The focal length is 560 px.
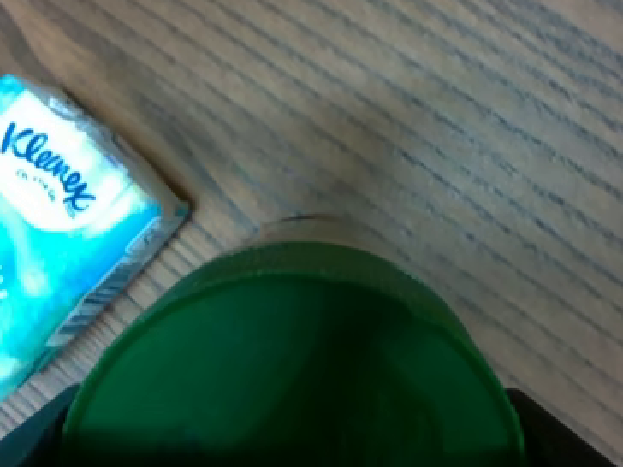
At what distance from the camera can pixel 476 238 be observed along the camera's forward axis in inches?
6.07

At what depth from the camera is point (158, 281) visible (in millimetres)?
161

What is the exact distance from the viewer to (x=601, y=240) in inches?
5.98

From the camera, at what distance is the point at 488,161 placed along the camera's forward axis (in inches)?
5.99

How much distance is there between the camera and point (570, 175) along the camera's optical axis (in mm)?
151

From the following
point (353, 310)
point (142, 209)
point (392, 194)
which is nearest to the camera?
point (353, 310)

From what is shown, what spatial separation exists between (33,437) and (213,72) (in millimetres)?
110

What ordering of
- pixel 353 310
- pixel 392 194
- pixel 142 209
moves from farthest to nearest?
pixel 392 194 → pixel 142 209 → pixel 353 310

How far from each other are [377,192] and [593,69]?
0.067 meters

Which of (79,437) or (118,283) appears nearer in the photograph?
(79,437)

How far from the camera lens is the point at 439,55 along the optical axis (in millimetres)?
151

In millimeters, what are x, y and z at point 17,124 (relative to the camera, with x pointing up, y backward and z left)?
(27, -133, 71)

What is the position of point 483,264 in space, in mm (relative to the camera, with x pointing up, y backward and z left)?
(-8, -155, -48)

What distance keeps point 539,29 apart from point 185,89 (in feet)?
0.325

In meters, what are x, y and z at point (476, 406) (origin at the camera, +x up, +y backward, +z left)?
(-0.022, -0.072, -0.021)

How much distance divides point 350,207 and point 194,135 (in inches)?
1.91

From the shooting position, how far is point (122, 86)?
0.157 m

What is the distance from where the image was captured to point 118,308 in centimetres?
16.3

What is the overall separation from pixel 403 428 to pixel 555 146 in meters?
0.108

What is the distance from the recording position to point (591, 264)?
15.3 cm

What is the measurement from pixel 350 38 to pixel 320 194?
0.144 ft

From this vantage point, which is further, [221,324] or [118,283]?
[118,283]

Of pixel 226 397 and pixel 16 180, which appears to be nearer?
pixel 226 397
